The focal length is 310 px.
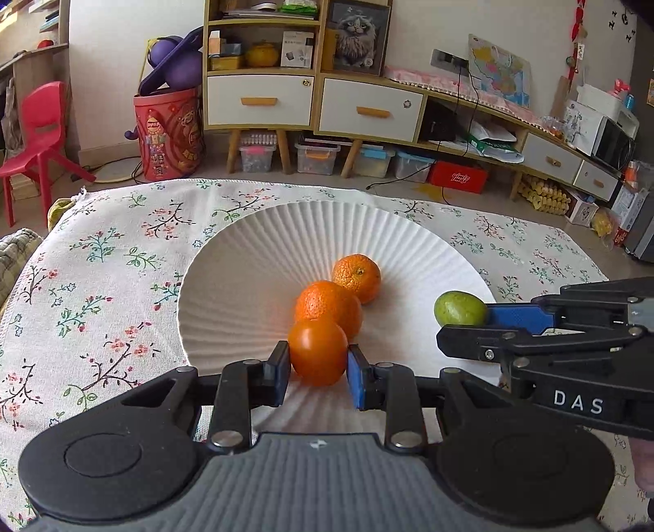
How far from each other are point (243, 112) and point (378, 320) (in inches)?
37.83

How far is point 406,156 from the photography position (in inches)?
44.37

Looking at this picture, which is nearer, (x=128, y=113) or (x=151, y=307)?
(x=151, y=307)

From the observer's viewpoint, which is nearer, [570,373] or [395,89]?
[570,373]

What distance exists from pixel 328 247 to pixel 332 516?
0.22 meters

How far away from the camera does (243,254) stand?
0.707 feet

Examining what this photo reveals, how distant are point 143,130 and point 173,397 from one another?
1.16 meters

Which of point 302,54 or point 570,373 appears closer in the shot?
point 570,373

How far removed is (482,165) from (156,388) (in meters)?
1.48

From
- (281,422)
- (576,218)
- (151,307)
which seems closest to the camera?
(281,422)

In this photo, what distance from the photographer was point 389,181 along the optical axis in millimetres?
1188

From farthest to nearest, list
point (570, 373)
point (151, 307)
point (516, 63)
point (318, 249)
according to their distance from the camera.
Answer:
point (516, 63) → point (318, 249) → point (151, 307) → point (570, 373)

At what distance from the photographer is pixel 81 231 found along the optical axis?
23.7cm

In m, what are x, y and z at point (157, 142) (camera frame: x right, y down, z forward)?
(-0.584, -0.500, 0.915)

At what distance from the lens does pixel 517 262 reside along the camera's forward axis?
1.053ft

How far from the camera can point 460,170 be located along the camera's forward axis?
1167mm

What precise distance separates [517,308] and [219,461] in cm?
16.5

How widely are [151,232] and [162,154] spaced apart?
2.973 ft

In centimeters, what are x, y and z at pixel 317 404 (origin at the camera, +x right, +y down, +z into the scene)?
(-0.1, 6.3, 14.8)

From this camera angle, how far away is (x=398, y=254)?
246 millimetres

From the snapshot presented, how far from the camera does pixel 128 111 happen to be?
103.0cm

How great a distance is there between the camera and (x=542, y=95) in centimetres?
105.4

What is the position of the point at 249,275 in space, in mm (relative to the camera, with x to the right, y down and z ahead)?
(-48, -3, 209)
